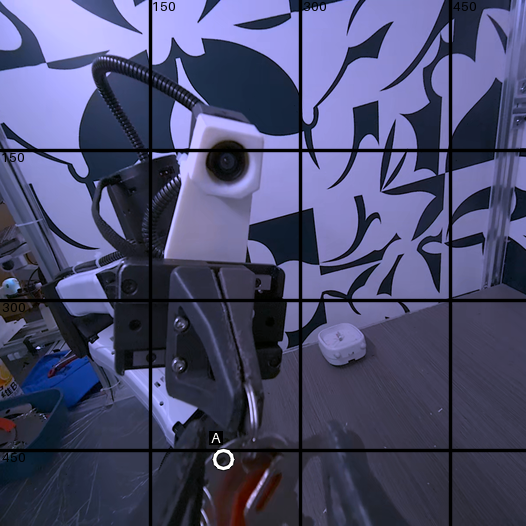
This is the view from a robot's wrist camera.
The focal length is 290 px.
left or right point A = left
